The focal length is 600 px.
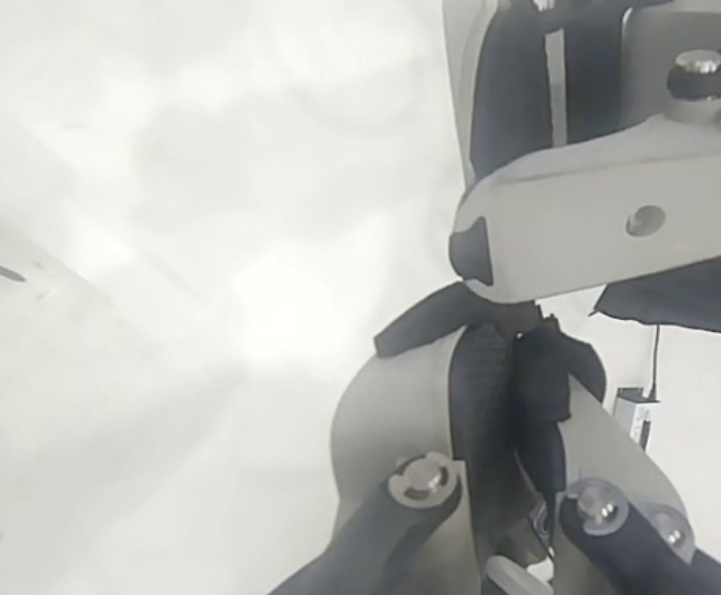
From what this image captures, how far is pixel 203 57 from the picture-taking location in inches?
9.74

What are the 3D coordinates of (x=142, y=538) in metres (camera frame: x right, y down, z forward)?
(-0.079, 0.095, 0.260)

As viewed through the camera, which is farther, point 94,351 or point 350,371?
point 350,371

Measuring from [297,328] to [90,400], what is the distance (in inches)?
3.07

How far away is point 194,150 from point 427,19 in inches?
4.81

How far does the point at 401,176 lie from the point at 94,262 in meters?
0.128

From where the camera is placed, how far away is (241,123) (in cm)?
25.7

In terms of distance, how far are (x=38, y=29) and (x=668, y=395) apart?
179.6 cm

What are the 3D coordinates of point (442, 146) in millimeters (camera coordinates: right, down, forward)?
(43, -73, 303)

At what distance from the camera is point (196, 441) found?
0.869 ft

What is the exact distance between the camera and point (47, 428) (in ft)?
0.785

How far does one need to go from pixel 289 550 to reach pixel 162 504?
0.064 meters

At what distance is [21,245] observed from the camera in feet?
0.749

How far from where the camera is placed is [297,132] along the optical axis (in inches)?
10.52

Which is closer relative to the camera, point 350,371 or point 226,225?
point 226,225

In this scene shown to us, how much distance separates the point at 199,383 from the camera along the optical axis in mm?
262

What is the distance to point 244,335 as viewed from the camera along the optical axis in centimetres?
26.9

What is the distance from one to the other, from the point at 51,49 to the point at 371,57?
114 millimetres

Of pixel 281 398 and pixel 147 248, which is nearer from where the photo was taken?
pixel 147 248

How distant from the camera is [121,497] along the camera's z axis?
25.4 centimetres

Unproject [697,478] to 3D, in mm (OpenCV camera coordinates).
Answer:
(1176, 638, 1862)
